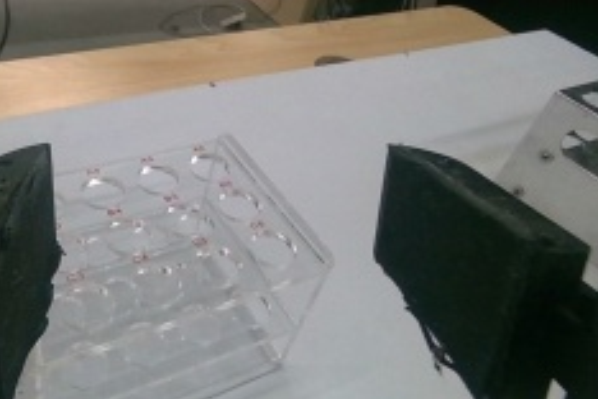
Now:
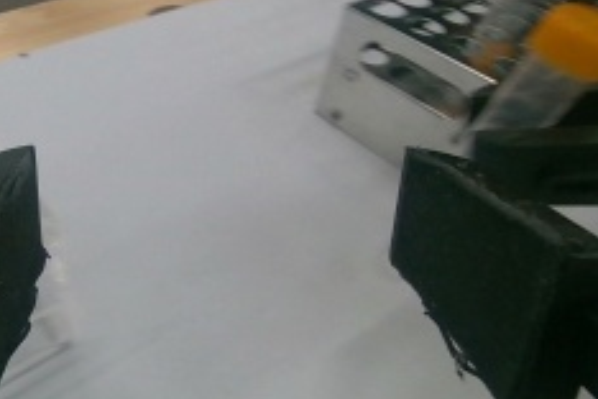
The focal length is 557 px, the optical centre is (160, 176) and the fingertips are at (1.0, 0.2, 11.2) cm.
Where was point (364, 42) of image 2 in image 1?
[568, 128]
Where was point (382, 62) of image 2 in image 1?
[571, 147]
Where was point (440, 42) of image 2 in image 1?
out of view
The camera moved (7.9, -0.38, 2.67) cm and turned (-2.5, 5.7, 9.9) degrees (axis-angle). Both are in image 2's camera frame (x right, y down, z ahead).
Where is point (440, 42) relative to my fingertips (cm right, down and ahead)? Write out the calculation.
Match in image 1: out of view, so can't triangulate
Depth by eye ≈ 27.9 cm
Right of the camera ≈ 14.2 cm
Down from the camera ≈ -6.8 cm
Offset = (right, down, depth) − fingertips = (14.2, -6.8, 27.9) − (1.0, 0.2, 11.2) = (13.2, -7.0, 16.7) cm
Would closing now pinch that exact spot? no
